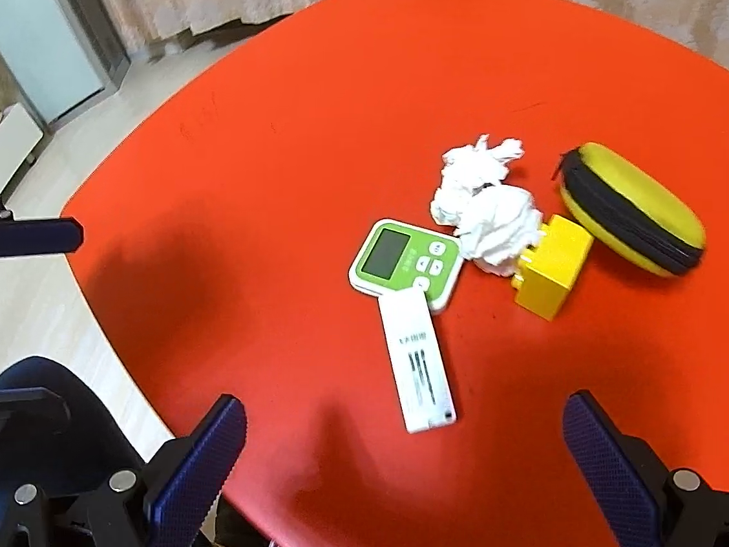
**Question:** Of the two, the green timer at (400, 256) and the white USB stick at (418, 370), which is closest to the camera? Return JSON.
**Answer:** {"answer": "white USB stick"}

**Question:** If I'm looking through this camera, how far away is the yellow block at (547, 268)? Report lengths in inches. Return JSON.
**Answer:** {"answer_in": 5.8}

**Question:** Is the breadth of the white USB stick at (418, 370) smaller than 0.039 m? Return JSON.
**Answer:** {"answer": true}

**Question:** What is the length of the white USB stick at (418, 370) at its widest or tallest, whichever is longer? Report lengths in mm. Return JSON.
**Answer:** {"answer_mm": 57}

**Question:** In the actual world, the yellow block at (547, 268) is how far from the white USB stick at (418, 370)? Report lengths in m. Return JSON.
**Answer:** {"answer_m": 0.064}

